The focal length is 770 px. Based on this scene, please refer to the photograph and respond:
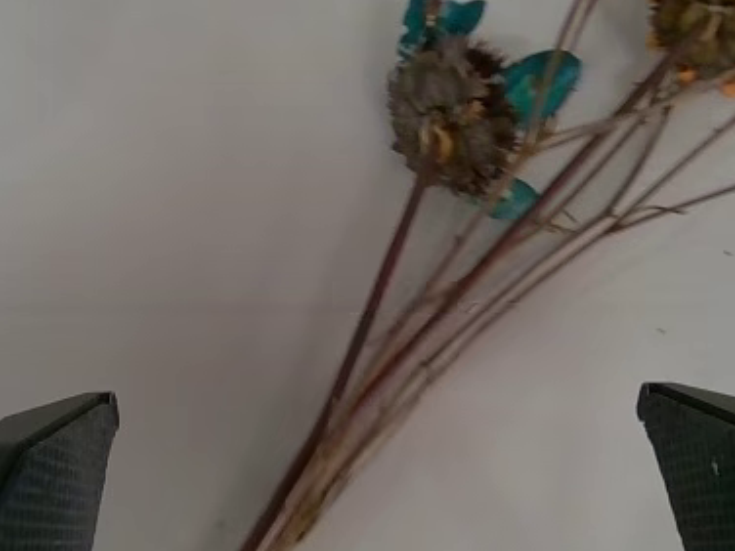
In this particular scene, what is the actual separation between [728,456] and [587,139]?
8.9 centimetres

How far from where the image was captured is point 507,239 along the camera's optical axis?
5.81 inches

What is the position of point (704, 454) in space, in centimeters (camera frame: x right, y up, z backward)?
(3.8, -2.0, -8.7)

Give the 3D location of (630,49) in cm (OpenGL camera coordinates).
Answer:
(5.5, 4.8, -17.0)

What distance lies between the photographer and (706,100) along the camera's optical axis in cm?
16.6

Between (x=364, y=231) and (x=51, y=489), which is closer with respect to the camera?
(x=51, y=489)

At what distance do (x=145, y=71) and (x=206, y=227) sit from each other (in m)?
0.04

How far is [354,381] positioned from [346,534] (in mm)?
29

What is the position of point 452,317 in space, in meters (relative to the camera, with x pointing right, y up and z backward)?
(0.016, -0.008, -0.149)

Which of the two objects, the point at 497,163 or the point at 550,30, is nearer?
the point at 497,163

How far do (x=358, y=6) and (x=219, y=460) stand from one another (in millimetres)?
100

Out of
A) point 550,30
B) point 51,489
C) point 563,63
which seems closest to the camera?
point 51,489

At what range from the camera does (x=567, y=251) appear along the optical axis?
156 millimetres

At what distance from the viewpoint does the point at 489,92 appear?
0.14 meters

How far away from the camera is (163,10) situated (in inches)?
6.63

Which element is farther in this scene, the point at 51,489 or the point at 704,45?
the point at 704,45

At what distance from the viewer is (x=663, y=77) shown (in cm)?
15.4

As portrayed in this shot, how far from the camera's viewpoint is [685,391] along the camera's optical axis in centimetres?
9.6

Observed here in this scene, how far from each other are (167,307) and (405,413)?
5.1 cm

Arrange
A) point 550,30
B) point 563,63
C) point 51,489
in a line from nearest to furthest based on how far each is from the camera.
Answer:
point 51,489
point 563,63
point 550,30

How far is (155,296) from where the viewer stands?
0.15 meters

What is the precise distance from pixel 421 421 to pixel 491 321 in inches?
0.94

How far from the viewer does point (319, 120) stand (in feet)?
0.54
